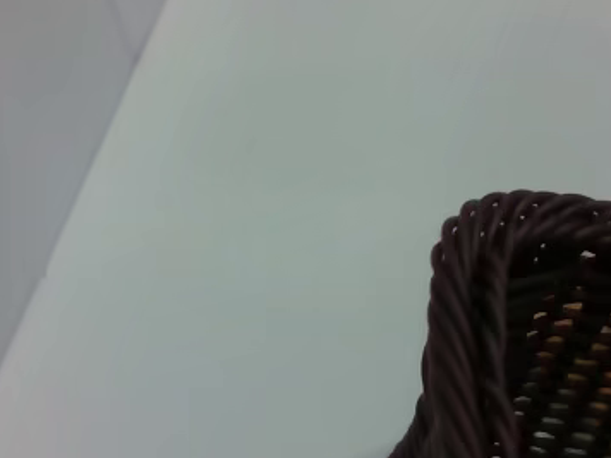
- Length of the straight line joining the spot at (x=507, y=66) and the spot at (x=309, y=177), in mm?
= 127
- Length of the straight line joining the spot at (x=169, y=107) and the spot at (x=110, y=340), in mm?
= 177
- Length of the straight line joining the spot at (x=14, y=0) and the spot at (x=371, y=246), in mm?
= 222
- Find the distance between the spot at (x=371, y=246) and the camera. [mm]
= 519
